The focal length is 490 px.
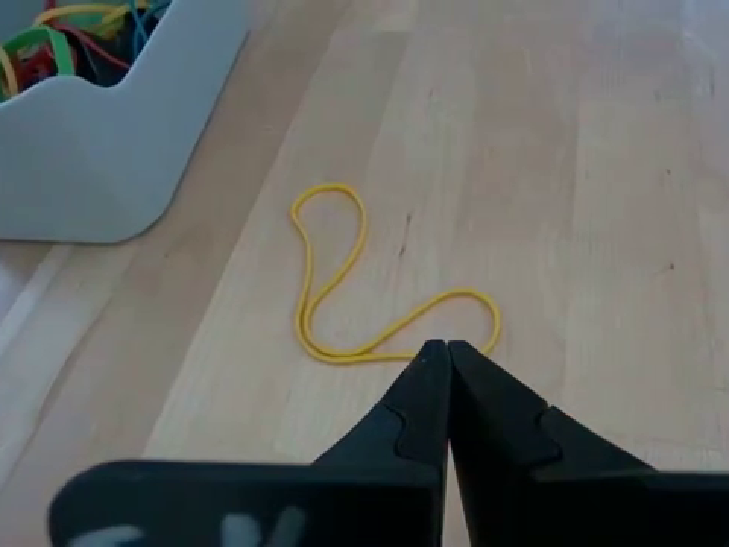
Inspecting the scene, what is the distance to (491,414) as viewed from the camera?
70 millimetres

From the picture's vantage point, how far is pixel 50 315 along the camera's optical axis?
213mm

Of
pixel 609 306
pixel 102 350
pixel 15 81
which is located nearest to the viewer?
pixel 609 306

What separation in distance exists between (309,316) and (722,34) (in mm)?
245

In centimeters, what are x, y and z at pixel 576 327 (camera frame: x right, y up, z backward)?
(7.4, -1.9, -16.9)

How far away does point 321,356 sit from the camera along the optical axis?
0.18 meters

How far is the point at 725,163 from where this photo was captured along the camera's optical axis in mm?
195

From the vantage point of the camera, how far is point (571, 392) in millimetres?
157

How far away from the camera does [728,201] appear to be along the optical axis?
18.5 centimetres

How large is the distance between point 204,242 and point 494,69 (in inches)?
6.59

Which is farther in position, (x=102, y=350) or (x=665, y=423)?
(x=102, y=350)

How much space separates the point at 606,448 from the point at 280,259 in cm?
16.4

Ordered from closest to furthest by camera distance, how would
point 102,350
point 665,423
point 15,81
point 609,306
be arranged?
1. point 665,423
2. point 609,306
3. point 102,350
4. point 15,81

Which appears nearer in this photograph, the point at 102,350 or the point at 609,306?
the point at 609,306

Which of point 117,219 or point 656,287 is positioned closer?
point 656,287

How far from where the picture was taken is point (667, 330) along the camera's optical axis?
0.533 feet

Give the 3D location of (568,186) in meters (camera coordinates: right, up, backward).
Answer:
(0.086, 0.037, -0.202)

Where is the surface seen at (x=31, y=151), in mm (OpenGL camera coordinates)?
(-117, 43, -178)

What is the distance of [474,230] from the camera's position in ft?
0.65

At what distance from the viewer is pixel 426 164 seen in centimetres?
22.2

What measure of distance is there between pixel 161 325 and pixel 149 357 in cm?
1.4

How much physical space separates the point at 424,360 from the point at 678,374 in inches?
4.37

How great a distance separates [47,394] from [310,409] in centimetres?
10.5
